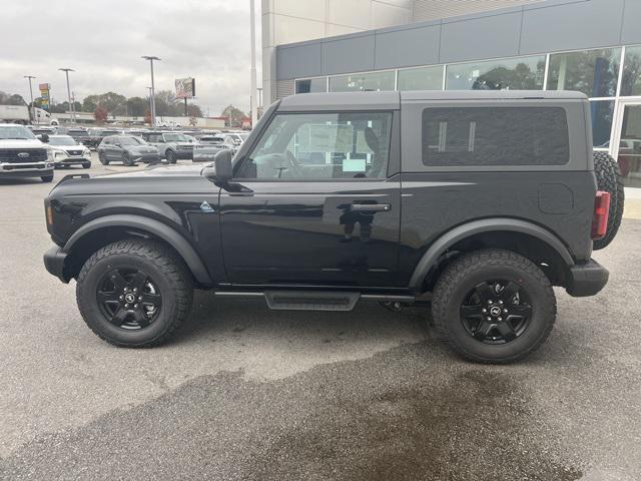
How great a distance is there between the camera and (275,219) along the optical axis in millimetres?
3480

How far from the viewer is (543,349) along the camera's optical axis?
3.78 metres

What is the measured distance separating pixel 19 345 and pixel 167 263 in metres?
1.39

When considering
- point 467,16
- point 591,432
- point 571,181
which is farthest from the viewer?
point 467,16

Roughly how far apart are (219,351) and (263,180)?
4.41ft

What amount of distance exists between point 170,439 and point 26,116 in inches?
3030

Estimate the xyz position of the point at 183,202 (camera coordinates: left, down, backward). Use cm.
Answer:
(99, -27, -355)

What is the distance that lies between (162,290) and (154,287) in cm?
11

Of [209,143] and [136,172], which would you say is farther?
[209,143]

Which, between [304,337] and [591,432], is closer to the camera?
[591,432]

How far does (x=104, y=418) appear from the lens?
282cm

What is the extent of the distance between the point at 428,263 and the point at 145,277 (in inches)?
81.7

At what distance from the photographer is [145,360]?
3.58 metres

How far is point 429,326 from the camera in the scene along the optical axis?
14.0 ft

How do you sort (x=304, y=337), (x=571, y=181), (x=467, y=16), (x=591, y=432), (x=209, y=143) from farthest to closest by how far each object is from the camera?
(x=209, y=143) > (x=467, y=16) > (x=304, y=337) > (x=571, y=181) > (x=591, y=432)

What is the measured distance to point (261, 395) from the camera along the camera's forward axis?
3086 millimetres

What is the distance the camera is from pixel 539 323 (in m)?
3.38

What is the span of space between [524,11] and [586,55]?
1857mm

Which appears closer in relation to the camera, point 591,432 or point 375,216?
point 591,432

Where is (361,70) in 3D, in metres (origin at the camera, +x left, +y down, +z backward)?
(-1.28, -5.37, -15.41)

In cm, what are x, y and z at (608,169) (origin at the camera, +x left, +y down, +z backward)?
(-215, -53, -363)

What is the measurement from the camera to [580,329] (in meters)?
4.16

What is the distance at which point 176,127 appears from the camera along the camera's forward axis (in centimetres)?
7294
